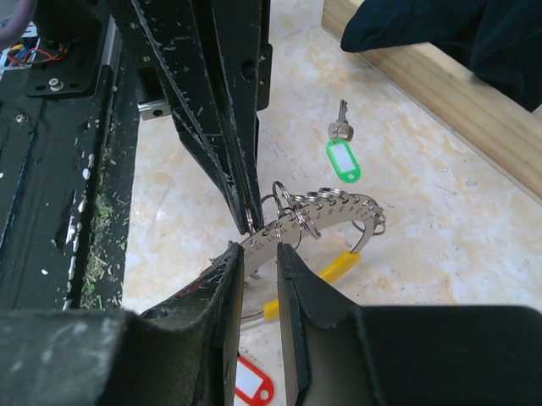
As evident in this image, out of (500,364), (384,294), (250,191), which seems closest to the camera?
(500,364)

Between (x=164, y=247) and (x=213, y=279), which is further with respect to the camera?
(x=164, y=247)

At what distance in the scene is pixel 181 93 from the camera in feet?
0.461

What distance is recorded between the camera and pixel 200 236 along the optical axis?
0.928ft

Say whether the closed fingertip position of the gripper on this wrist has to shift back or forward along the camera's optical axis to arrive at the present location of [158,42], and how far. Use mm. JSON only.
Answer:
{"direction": "back", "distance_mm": 22}

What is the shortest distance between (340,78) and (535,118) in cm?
18.1

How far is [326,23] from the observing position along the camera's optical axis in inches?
15.26

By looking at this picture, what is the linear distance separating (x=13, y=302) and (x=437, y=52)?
419 millimetres

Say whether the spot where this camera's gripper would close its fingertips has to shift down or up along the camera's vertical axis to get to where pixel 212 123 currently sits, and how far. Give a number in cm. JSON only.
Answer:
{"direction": "up", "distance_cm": 5.8}

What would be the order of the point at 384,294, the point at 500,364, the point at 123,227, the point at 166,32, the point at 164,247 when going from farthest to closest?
the point at 123,227
the point at 164,247
the point at 384,294
the point at 166,32
the point at 500,364

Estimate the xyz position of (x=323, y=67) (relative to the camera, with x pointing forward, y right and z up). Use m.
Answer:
(0.369, 0.058, 0.155)

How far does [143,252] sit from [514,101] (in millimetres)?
345

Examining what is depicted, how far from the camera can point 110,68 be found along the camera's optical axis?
1.238 ft

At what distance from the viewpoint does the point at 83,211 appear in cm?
29.5

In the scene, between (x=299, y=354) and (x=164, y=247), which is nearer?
(x=299, y=354)

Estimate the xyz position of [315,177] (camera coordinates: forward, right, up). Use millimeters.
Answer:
(307, 41, 26)

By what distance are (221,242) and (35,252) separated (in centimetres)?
15.7

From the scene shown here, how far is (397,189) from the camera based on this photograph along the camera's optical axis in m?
0.299

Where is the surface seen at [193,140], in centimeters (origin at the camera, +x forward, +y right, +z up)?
(19.6, -4.6, 3.8)

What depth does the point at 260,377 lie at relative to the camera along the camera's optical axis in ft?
0.768

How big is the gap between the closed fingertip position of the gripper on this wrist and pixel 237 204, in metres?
0.031

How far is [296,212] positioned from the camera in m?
0.170

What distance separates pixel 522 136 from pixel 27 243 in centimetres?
42.5

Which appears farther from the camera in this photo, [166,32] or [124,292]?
[124,292]

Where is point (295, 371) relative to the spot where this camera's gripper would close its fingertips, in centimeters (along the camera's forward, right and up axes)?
(-6.4, 1.0, -2.3)

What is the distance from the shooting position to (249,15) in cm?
12.9

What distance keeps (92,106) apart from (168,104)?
8.82 inches
